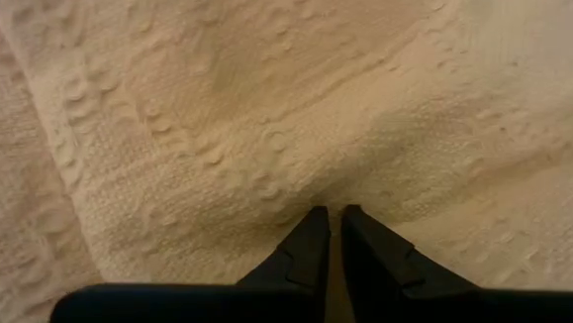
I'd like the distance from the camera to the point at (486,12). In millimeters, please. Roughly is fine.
118 millimeters
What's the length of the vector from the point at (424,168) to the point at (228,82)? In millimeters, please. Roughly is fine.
72 millimeters
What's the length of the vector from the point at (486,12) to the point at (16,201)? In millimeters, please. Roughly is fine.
170 millimeters
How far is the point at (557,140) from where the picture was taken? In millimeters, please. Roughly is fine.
111 millimeters
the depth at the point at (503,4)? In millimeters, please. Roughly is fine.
118 millimeters
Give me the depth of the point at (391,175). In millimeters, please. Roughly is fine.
107 millimeters
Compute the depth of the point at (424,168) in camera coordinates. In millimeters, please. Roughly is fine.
109 millimeters
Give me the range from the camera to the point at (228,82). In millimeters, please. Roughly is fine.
106 millimeters
